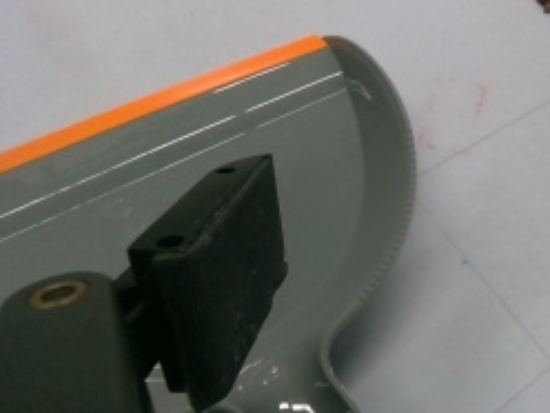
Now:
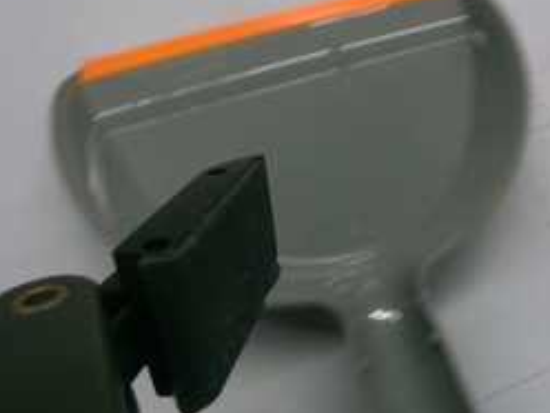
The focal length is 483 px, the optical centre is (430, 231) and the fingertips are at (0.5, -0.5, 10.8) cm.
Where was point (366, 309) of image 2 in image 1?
[267, 405]
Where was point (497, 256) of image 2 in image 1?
[414, 307]
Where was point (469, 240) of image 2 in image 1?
[374, 299]
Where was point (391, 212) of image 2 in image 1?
[289, 286]
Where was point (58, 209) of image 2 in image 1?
out of view
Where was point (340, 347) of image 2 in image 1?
out of view
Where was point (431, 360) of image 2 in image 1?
out of view
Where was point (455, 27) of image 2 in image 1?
[337, 81]
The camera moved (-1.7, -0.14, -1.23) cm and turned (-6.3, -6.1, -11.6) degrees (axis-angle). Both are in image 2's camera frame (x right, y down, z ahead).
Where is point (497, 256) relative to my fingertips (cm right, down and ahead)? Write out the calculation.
Same point in image 1: (414, 307)
Lens distortion: small
With the camera's turn undone = (414, 307) rotated by (6.3, 6.1, 11.6) degrees = (456, 254)
Parallax in x = 456 - 497 = -41 px
Pixels from centre = 456 - 430 = 26 px
Depth = (focal length · move right - pixels from centre · move ahead) / parallax = (483 · (-1.7) - 26 · (-1.23)) / (-41) = (-821.1 - (-31.98)) / (-41) = -789.12 / (-41) = 19.2 cm
Right of the camera = (x - centre x) · depth / focal length = (497 - 430) · 19.2 / 483 = 2.7 cm
Down from the camera = (y - centre y) · depth / focal length = (256 - 231) · 19.2 / 483 = 1.0 cm
From the fingertips = (right, down, depth) - fingertips = (2.7, 1.0, 19.2) - (0.5, -0.5, 10.8) = (2.2, 1.5, 8.4) cm
Would closing now pinch that exact spot? no
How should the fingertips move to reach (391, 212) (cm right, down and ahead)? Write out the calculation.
Same point in image 1: (289, 286)
Lens distortion: small
With the camera's turn undone = (289, 286) rotated by (6.3, 6.1, 11.6) degrees = (341, 209)
Parallax in x = 341 - 391 = -50 px
Pixels from centre = 341 - 430 = -89 px
Depth = (focal length · move right - pixels from centre · move ahead) / parallax = (483 · (-1.7) - (-89) · (-1.23)) / (-50) = (-821.1 - 109.47) / (-50) = -930.57 / (-50) = 18.6 cm
Right of the camera = (x - centre x) · depth / focal length = (391 - 430) · 18.6 / 483 = -1.5 cm
Down from the camera = (y - centre y) · depth / focal length = (212 - 231) · 18.6 / 483 = -0.7 cm
From the fingertips = (right, down, depth) - fingertips = (-1.5, -0.7, 18.6) - (0.5, -0.5, 10.8) = (-2.0, -0.2, 7.8) cm
Would closing now pinch that exact spot? no
